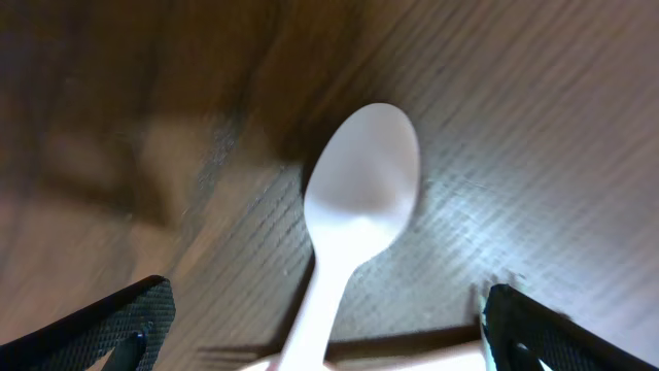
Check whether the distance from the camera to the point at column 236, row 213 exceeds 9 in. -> no
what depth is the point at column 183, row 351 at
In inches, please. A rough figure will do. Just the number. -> 5
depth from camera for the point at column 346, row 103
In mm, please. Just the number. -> 99
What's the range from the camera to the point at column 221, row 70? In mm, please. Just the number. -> 94
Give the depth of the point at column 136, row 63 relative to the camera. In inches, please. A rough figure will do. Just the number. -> 4
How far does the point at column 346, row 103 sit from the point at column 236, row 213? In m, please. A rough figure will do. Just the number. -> 0.05
